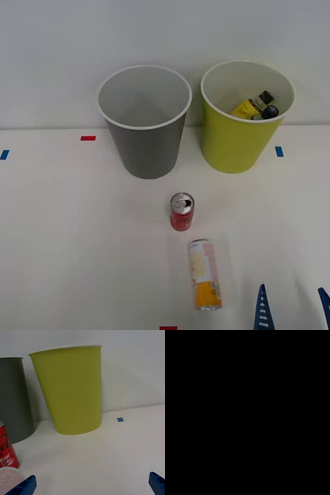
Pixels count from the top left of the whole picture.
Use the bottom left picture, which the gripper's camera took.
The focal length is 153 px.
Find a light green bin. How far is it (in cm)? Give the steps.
Pixel: (70, 389)
Opposite edges: (64, 348), (75, 434)
Span in pixels = √((75 - 64)² + (434 - 348)²) = 87 px
Physical span ≈ 22.7 cm
Depth = focal length × physical span / span in pixels = 153 × 22.7 / 87 = 39.9 cm
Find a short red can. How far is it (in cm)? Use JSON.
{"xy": [7, 448], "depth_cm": 30.1}
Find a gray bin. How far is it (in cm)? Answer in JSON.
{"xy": [13, 398], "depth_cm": 41.7}
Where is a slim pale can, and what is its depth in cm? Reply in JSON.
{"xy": [7, 478], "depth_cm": 22.9}
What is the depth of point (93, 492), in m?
0.252
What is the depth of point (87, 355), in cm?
36.9
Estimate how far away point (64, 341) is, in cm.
48.9
